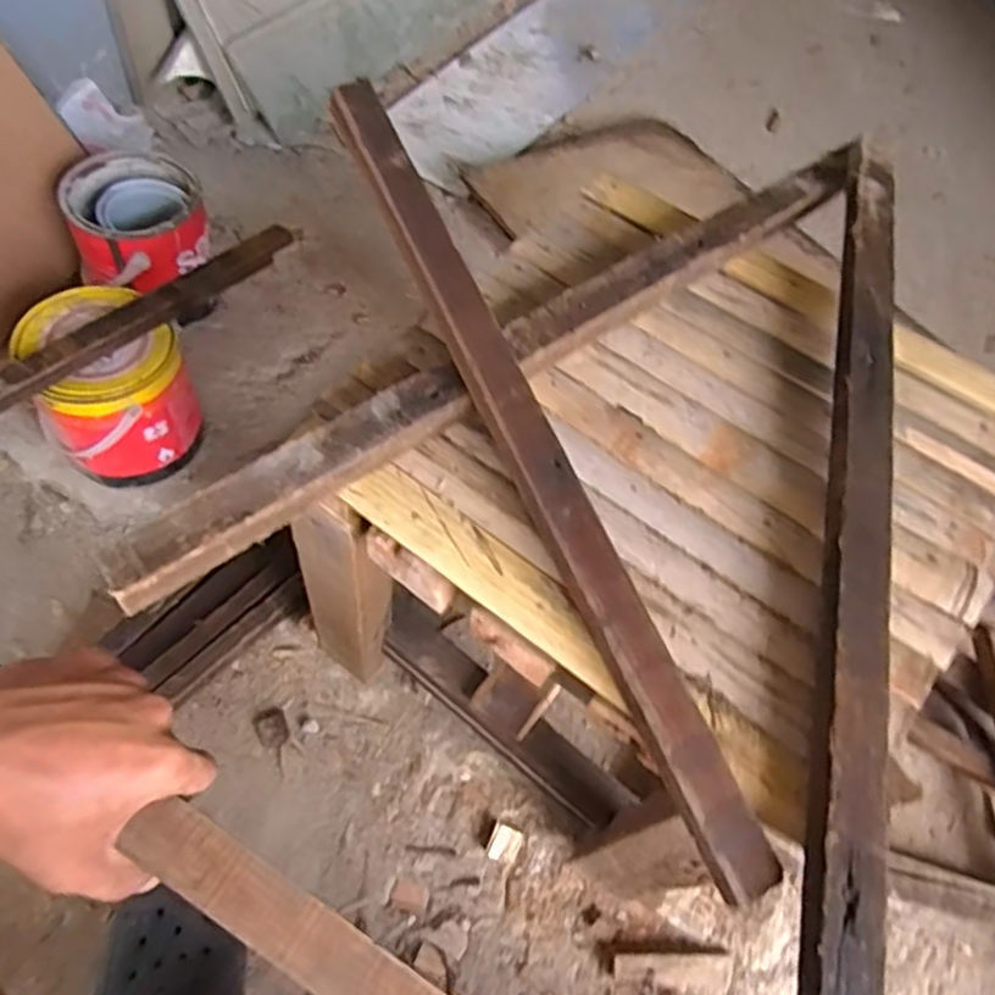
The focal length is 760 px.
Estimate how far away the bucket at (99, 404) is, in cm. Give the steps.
Edge pixels: (69, 289), (153, 482)
Physical size: about 22.8 cm
Apparent size = sqrt((153 - 69)^2 + (482 - 289)^2) = 210 px
Distance = focal length * physical size / apparent size = 760 * 22.8 / 210 = 82.5 cm
